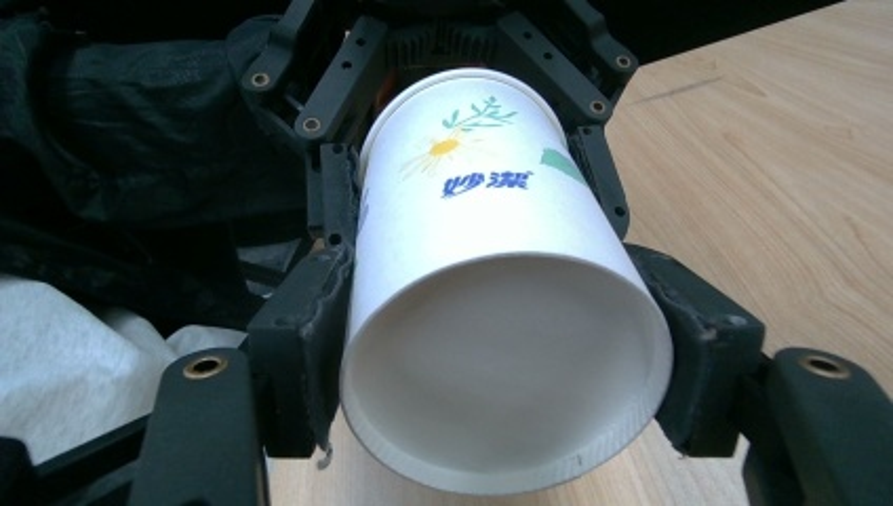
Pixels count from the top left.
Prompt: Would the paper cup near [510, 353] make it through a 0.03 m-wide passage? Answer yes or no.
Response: No.

